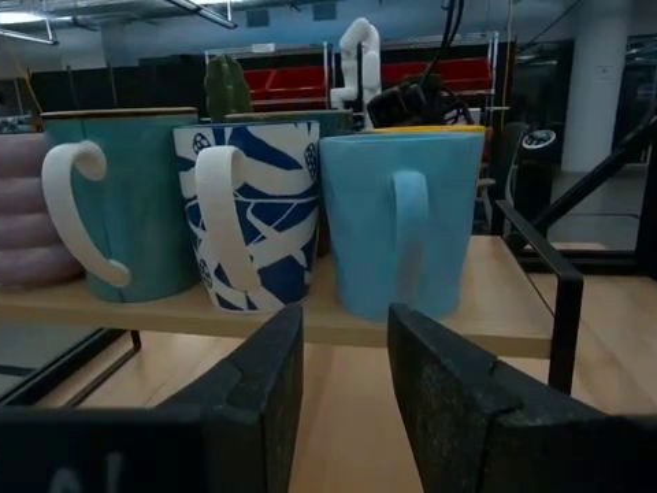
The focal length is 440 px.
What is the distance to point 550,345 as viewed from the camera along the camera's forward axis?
0.222 meters

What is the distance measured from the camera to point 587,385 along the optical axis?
17.06 inches

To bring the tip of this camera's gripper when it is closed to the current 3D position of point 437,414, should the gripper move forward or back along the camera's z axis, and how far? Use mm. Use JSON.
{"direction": "back", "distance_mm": 32}

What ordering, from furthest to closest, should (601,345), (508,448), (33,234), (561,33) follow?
(561,33)
(601,345)
(33,234)
(508,448)

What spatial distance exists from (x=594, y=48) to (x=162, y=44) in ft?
13.660

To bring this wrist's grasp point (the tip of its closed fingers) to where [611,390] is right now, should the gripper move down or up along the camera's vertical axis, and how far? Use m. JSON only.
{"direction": "down", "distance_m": 0.117}

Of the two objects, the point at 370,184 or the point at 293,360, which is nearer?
the point at 293,360

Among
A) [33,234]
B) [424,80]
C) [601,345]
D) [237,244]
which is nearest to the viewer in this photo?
[237,244]

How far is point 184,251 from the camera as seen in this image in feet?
0.963

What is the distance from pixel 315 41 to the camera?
14.206ft

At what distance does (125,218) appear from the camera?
10.49 inches

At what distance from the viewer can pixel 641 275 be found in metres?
0.711

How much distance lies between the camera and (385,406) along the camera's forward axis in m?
0.409

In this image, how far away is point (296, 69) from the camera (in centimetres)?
372.7

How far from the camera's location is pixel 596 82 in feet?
13.709

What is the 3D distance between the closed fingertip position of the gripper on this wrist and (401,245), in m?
0.103

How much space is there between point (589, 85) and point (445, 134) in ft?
15.892

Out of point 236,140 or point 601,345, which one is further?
point 601,345

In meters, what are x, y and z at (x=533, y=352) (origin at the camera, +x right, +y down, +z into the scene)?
(0.102, 0.053, 0.225)

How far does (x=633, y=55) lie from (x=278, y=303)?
5.070m

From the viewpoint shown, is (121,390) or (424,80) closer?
(121,390)

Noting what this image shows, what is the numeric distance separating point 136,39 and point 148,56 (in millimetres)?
224

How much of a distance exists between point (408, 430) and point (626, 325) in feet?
1.892

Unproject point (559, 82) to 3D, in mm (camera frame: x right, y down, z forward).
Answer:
(2173, -1544, 4249)

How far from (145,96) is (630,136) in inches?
164.23

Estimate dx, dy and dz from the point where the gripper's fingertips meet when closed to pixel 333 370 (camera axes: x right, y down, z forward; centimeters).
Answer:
(-0.1, 11.0, 35.5)

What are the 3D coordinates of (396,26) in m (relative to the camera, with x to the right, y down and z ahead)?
(0.627, -2.046, 4.154)
